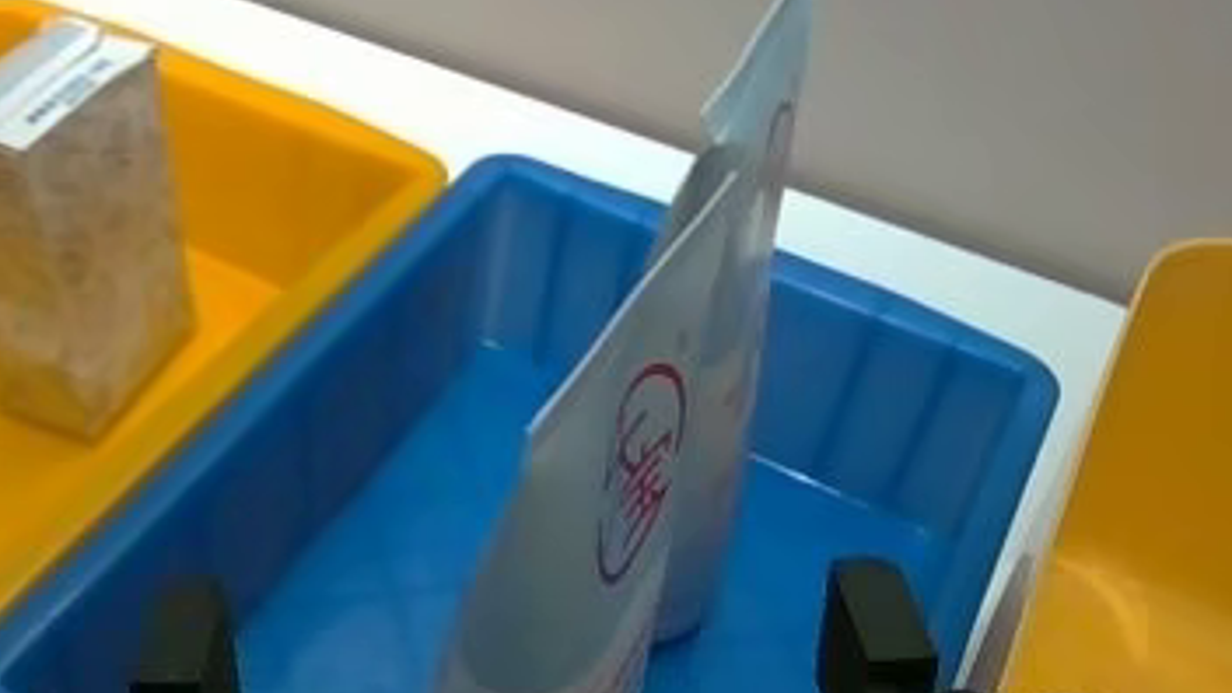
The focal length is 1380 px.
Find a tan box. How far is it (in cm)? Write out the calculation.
Location: (57, 225)
Edges: (27, 40), (88, 435)
Span in pixels = sqrt((88 - 27)**2 + (435 - 40)**2) = 400 px
Actual span ~ 10.9 cm
Distance from the camera = focal length * actual span / span in pixels = 1380 * 10.9 / 400 = 37.6 cm
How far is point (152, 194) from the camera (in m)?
0.386
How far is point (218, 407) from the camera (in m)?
0.324
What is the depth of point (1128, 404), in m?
0.370
